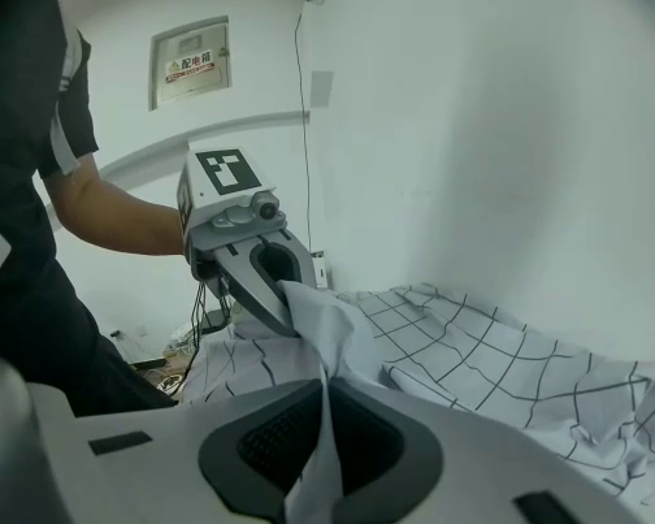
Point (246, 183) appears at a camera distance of 185 mm.
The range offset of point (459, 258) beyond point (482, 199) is 77 mm.
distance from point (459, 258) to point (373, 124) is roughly 521 mm
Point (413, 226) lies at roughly 523 mm from the camera.
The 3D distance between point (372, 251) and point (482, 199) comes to 477 mm.
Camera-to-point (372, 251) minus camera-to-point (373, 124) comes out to 170 mm.
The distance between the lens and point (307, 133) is 1012 mm.
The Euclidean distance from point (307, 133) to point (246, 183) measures 1047 mm.
